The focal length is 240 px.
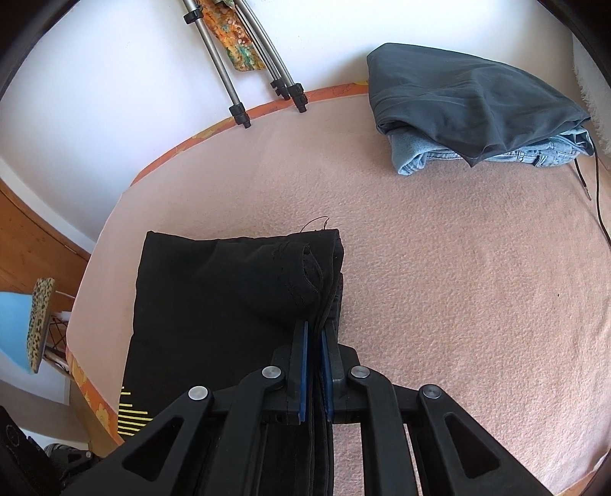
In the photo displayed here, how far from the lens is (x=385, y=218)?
184 mm

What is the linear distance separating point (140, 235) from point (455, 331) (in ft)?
1.463

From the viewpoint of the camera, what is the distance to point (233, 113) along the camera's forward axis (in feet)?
1.098

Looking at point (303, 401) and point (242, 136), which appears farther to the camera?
point (242, 136)

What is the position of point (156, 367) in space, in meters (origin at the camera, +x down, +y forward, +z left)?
(0.097, 0.172, 0.143)

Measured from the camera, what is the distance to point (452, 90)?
13.7cm

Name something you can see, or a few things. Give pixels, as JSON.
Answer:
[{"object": "pants", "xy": [214, 305]}]

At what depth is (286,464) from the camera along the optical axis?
0.320ft

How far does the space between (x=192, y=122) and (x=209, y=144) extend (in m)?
0.165

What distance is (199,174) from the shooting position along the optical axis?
339mm

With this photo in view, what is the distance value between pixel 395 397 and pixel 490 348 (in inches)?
4.19

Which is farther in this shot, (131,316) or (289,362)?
(131,316)

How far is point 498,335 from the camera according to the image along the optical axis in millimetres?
113

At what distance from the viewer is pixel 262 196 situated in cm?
24.8

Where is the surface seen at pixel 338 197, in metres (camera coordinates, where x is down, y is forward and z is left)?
(-0.062, 0.210, -0.029)

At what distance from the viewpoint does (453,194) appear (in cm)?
17.2

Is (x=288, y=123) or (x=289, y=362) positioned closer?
(x=289, y=362)

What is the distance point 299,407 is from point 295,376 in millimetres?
13
